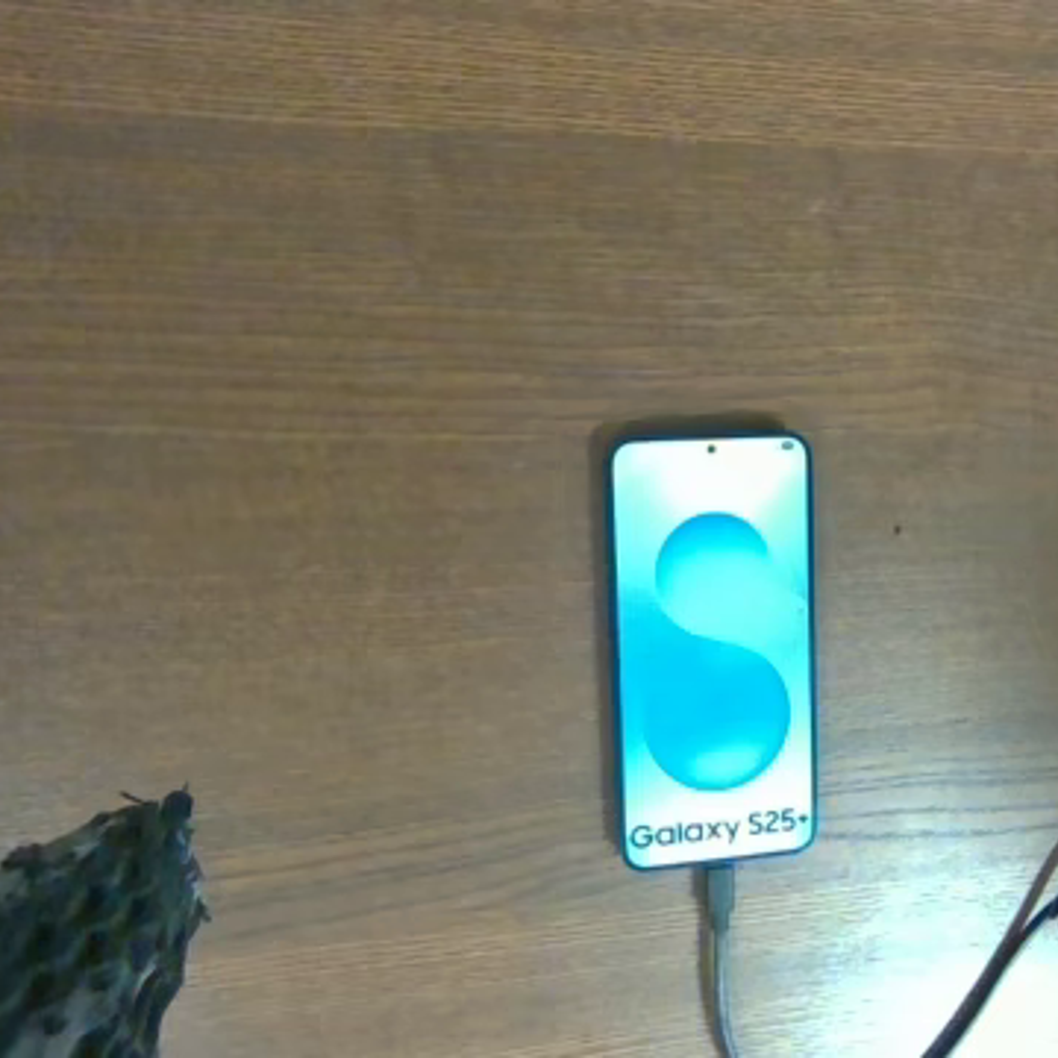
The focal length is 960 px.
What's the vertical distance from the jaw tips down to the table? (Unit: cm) 25 cm
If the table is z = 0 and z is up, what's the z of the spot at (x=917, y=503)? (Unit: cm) 0 cm
